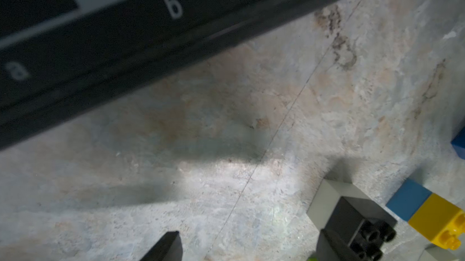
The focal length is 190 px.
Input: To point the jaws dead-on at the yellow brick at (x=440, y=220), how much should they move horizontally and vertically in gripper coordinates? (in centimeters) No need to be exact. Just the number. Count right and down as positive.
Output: [15, 3]
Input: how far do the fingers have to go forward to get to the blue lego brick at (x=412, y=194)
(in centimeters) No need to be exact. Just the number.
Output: 6
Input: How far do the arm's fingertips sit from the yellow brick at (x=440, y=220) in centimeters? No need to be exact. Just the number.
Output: 15
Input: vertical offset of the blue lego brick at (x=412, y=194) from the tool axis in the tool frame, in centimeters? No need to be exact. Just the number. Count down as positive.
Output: 3
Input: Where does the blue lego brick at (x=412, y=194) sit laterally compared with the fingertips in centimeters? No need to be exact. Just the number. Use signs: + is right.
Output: 14
